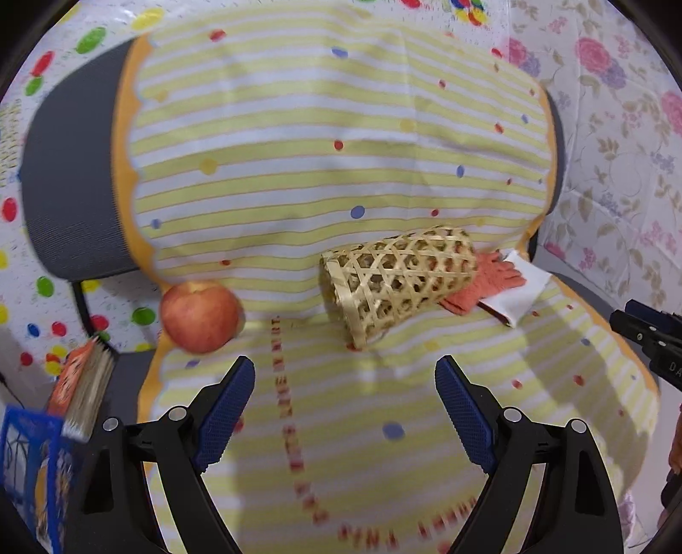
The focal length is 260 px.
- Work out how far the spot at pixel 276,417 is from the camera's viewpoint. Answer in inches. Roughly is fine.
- 7 in
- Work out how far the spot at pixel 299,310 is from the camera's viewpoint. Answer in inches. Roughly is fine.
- 11 in
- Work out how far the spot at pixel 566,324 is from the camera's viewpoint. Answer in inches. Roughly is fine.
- 10 in
